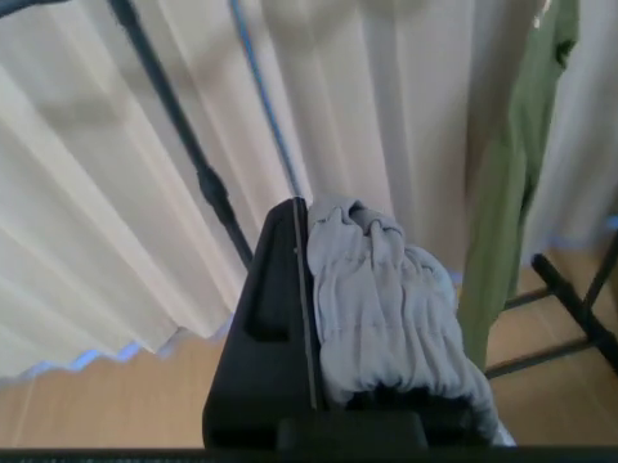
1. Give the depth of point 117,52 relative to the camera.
Approx. 68.2 centimeters
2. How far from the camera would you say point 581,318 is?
Approx. 119.1 centimeters
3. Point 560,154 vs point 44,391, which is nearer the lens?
Point 560,154
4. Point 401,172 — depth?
Approx. 106.0 centimeters
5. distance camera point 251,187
Approx. 102.2 centimeters
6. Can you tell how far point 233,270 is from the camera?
Approx. 115.0 centimeters
